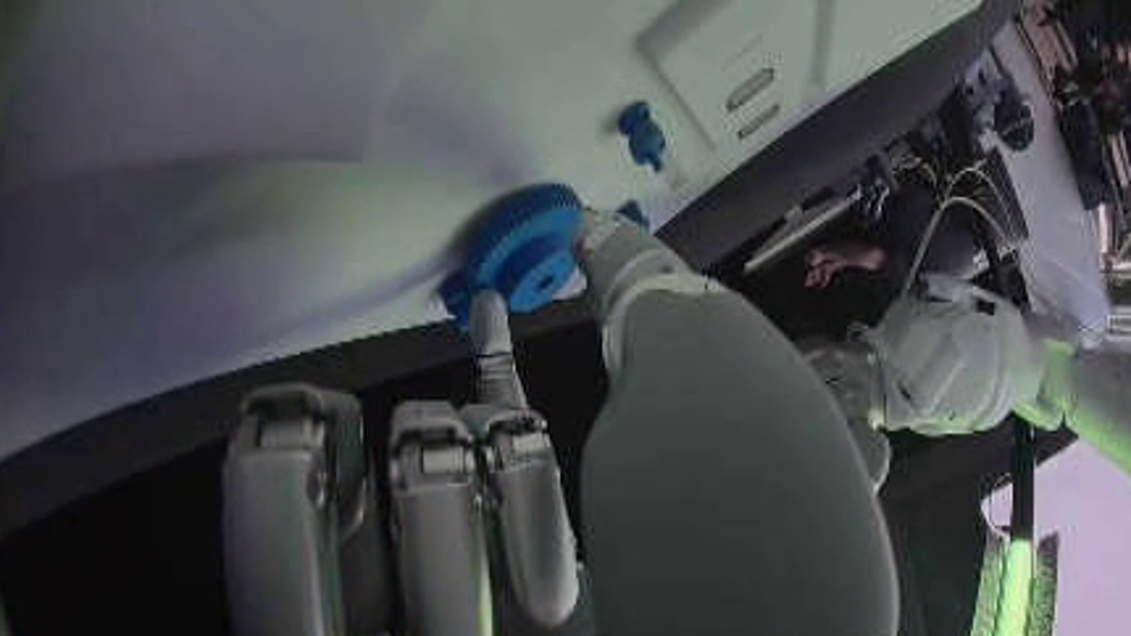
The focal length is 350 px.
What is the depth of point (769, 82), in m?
0.12
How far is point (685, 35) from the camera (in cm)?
8.3
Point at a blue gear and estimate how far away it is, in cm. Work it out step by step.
Pixel: (522, 250)
Edge pixels: (457, 319), (578, 198)
Span in the image = sqrt((578 - 457)^2 + (319 - 198)^2) = 171 px
Real span: about 7.4 cm
Distance = focal length * real span / span in the image = 350 * 7.4 / 171 = 15.1 cm
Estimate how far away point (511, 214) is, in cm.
12.7
